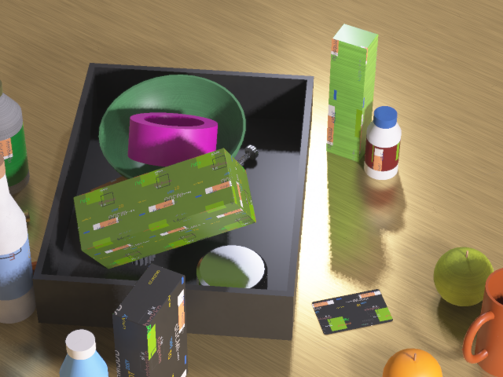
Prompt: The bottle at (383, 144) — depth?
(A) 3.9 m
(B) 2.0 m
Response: (B)

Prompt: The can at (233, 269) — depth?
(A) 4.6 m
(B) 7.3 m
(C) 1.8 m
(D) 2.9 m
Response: (C)

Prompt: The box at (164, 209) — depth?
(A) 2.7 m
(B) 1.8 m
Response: (B)

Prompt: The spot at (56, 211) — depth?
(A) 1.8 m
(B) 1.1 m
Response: (A)

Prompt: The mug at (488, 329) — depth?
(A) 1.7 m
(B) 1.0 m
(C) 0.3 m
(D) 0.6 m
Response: (A)

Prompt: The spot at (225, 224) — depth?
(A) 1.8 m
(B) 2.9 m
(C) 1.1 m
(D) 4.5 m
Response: (A)

